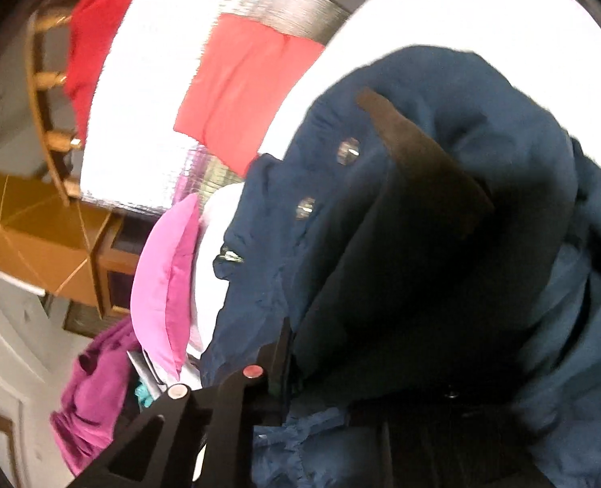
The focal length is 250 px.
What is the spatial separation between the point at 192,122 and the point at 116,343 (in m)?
0.831

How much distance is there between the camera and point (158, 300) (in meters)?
0.459

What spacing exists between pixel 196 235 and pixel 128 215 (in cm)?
63.2

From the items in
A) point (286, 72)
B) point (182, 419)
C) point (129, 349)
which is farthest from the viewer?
point (129, 349)

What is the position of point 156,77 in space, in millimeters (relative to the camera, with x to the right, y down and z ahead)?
(-459, -538, 557)

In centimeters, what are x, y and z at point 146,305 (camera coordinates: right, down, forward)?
(-35.6, 13.6, 48.0)

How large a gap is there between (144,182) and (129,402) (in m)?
0.795

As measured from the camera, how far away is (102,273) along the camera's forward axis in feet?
2.474

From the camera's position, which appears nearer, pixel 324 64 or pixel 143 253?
pixel 324 64

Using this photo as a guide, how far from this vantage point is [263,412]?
6.7 centimetres

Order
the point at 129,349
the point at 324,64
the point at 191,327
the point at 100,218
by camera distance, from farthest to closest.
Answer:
the point at 100,218 > the point at 129,349 > the point at 191,327 > the point at 324,64

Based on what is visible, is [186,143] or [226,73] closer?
[226,73]

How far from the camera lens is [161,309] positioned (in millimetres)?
457

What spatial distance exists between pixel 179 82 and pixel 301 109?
1.798ft

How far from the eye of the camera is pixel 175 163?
79.4cm

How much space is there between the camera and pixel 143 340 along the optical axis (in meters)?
0.490

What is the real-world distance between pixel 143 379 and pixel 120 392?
0.109 m

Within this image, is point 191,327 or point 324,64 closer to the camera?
point 324,64

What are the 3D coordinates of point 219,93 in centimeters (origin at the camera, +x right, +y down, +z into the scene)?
(-22.3, -41.6, 56.7)

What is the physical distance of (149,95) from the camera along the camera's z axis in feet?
1.952

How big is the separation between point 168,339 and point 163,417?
1.612ft

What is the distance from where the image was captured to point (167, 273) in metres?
0.460

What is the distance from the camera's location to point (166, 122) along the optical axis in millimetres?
680
